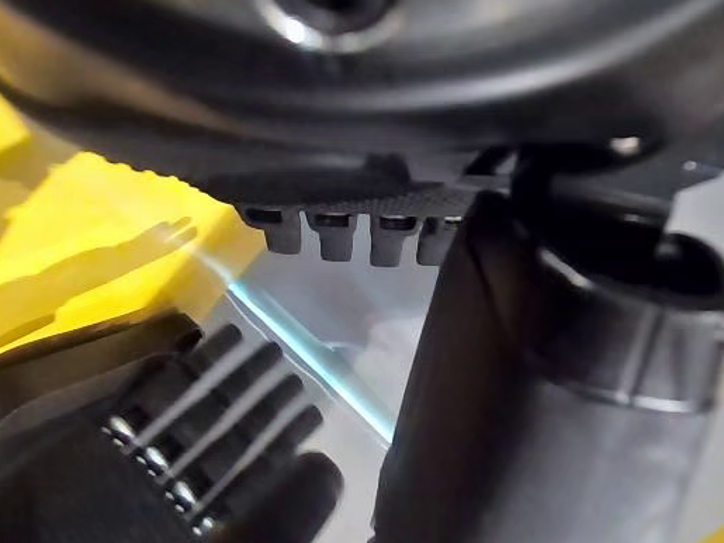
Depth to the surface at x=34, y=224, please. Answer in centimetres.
17.2 cm
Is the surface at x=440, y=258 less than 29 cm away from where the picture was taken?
yep
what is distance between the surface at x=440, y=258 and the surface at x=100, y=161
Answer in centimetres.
14.2 cm
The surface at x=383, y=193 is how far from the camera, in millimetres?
73 mm
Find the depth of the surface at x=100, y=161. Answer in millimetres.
175 mm
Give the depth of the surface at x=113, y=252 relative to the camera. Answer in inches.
9.5 in
